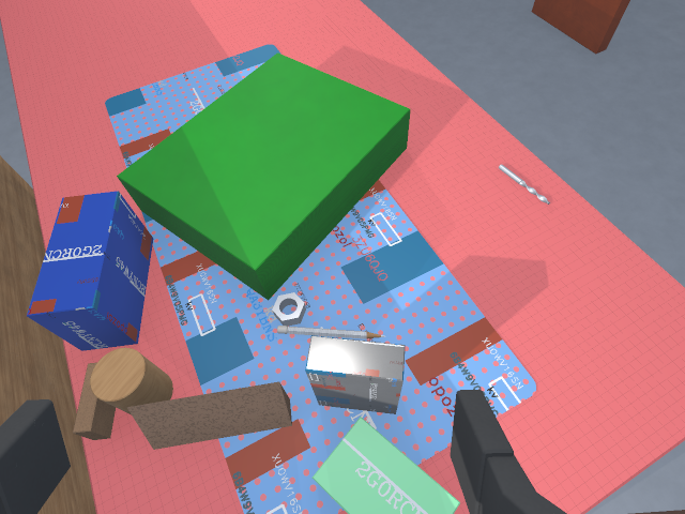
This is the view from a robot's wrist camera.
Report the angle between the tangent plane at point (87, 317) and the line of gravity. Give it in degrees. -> 0°
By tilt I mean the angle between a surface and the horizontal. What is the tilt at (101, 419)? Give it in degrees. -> 90°
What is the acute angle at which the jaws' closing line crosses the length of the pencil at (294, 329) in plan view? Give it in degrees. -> 7°
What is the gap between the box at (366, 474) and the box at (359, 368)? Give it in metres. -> 0.01 m
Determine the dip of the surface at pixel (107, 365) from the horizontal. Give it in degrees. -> 0°
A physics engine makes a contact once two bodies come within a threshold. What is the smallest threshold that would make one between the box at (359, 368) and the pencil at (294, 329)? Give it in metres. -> 0.03 m
